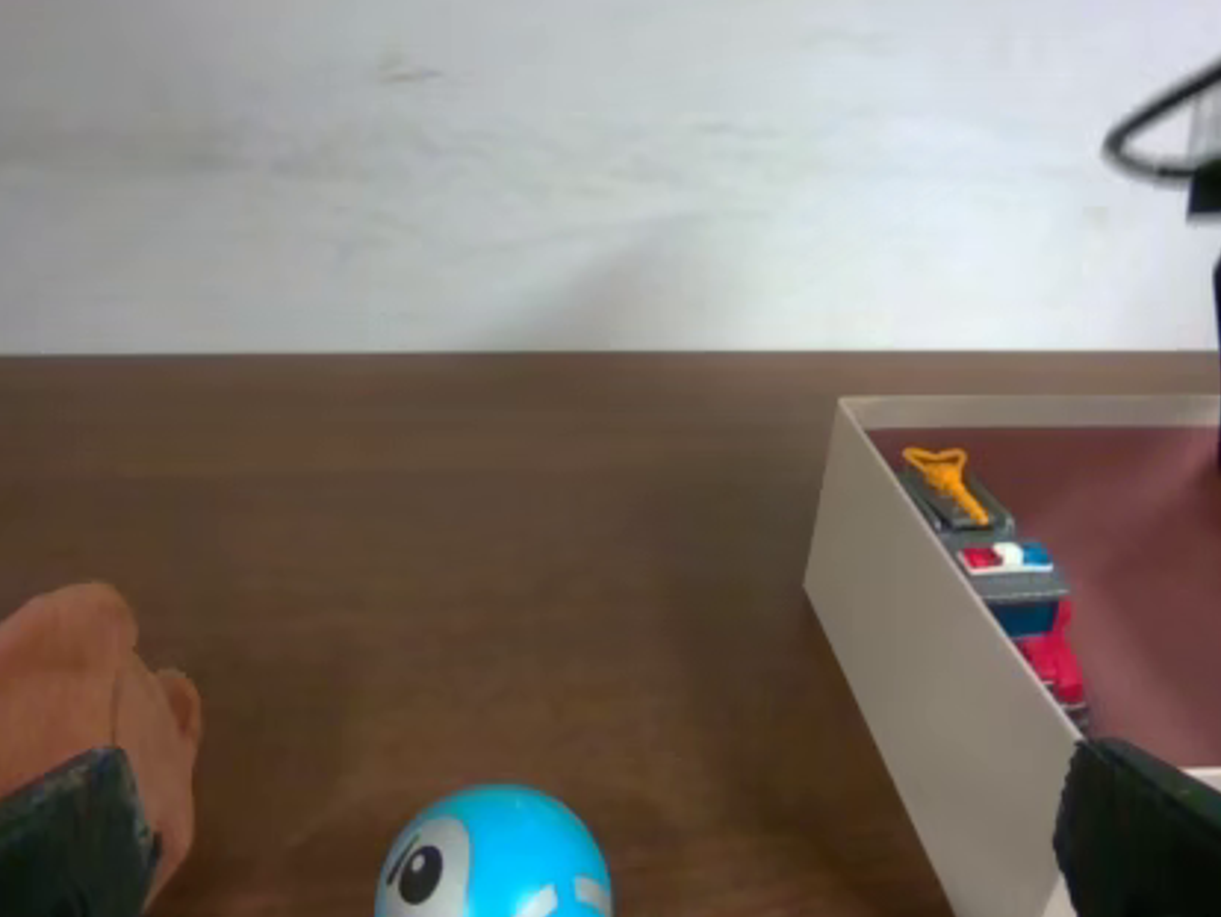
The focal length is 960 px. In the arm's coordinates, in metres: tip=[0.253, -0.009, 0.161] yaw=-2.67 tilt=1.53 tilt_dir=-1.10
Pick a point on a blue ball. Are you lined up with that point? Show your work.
Blue ball: pixel (496, 880)
Spot straight below the gripper: below the image
Offset right in the image ≈ -0.020 m
Offset up in the image ≈ 0.078 m
Image right, in the arm's axes = (cos(yaw), sin(yaw)) = (cos(-2.67), sin(-2.67)) = (-0.891, -0.454)
Image up, in the arm's axes = (-sin(yaw), cos(yaw)) = (0.454, -0.891)
Move = offset right · image right + offset up · image up = -0.020 · (-0.891, -0.454) + 0.078 · (0.454, -0.891) = (0.053, -0.060) m
Goal = tip + move = (0.253, -0.009) + (0.053, -0.060) = (0.306, -0.069) m
Length of the move = √(0.053² + (-0.060)²) = 0.080 m
Lined up (within 0.02 m)? 0.080 ≥ 0.02, so no
